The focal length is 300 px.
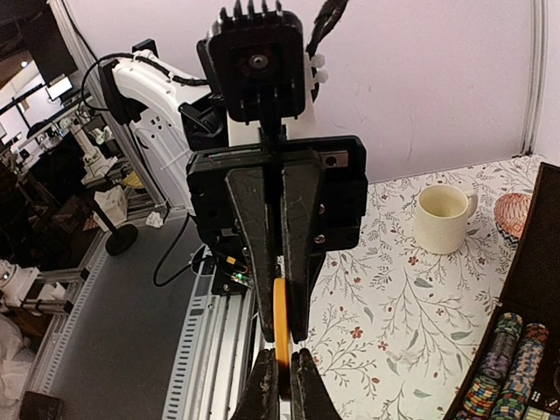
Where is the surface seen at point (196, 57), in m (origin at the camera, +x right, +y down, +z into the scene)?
(-0.175, -0.310, 0.544)

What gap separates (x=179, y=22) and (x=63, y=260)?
2818mm

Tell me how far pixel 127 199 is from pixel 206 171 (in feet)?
3.070

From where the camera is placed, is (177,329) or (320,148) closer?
(320,148)

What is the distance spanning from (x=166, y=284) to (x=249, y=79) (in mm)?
586

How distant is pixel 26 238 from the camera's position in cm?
231.7

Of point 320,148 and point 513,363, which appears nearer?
point 320,148

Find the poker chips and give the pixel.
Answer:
(523, 369)

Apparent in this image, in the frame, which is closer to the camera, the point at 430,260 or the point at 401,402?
the point at 401,402

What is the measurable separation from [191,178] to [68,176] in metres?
3.896

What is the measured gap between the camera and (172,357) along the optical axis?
1.508ft

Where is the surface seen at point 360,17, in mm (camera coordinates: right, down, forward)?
(155, -373, 487)

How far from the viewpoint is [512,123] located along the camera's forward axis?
1.926ft

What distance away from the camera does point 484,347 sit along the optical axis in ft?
1.001

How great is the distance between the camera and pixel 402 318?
40.8 centimetres

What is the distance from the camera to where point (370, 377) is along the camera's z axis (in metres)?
0.356

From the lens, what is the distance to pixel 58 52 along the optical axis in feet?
2.069

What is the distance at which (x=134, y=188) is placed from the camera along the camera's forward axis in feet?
3.199
